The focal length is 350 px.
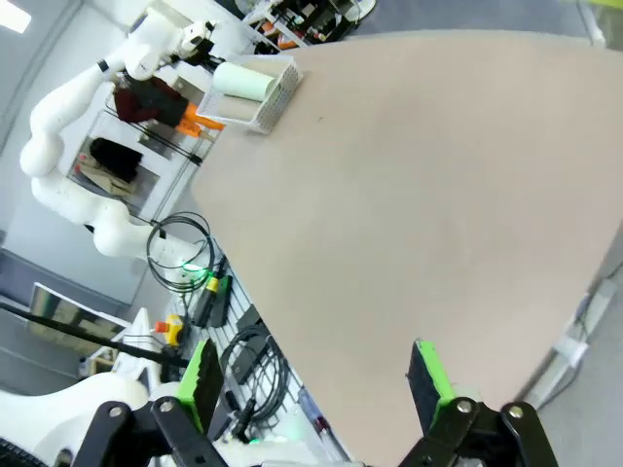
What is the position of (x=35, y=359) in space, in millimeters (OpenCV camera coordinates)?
(-2653, 1093, 2488)

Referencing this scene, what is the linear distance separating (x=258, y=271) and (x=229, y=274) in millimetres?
392

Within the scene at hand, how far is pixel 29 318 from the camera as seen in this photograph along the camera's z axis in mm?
577

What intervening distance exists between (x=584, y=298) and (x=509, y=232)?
107 mm

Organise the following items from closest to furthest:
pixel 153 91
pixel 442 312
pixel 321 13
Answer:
pixel 442 312, pixel 321 13, pixel 153 91

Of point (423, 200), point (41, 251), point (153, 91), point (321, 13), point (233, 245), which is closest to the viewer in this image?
point (423, 200)

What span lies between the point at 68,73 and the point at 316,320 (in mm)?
4301

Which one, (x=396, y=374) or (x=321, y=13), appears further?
(x=321, y=13)

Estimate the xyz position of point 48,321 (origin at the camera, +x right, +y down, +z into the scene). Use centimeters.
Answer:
(-58.2, 16.8, 60.6)

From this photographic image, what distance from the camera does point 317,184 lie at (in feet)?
2.009

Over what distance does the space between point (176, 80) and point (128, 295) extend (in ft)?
9.682

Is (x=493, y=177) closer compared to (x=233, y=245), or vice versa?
(x=493, y=177)

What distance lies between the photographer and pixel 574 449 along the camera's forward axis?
717mm

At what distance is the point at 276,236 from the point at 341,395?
0.327m

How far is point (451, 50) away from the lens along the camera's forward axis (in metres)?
0.499

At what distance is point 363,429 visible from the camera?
35.7cm

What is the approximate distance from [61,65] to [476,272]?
4492 mm

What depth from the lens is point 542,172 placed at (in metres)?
0.321

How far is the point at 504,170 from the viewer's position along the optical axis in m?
0.358

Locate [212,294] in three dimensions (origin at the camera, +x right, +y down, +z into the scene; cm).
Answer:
(-30.0, 14.7, 101.7)

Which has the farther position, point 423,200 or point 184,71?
point 184,71

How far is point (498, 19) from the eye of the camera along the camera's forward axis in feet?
5.243

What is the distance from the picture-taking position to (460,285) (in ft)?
1.150
